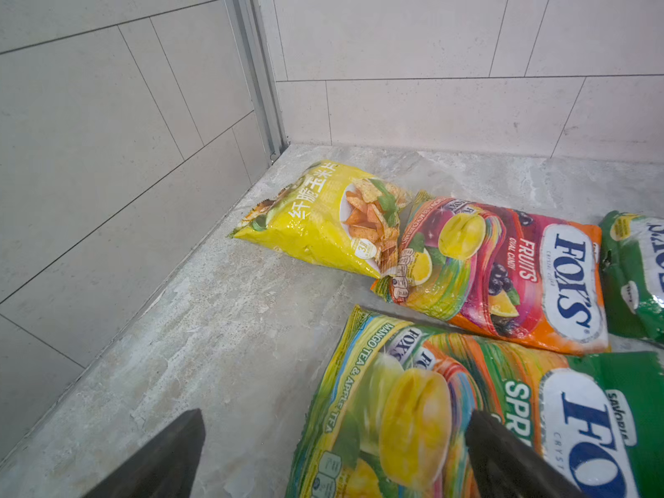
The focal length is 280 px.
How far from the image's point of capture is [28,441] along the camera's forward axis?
0.178 meters

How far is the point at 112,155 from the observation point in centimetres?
26.0

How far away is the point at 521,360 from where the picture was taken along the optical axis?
0.142 metres

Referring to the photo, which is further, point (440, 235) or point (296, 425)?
point (440, 235)

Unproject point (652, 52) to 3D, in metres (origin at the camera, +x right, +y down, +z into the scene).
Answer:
(0.342, -0.197, 0.302)

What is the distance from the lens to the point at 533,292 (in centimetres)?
17.2

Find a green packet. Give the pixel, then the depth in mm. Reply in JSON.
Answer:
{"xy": [466, 388], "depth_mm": 136}

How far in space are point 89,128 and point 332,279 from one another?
0.237 meters

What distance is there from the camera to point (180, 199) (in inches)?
13.00

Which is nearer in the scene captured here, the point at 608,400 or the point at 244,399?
the point at 608,400

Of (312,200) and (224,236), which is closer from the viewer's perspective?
(312,200)

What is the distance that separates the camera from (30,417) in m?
0.228

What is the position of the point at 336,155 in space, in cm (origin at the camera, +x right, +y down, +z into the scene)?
(0.6, -12.4, 40.3)

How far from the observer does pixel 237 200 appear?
415mm

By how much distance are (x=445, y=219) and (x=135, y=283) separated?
0.311m

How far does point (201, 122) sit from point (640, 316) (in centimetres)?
41.9

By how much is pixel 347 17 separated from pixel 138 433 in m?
0.451

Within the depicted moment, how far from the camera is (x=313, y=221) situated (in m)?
0.221
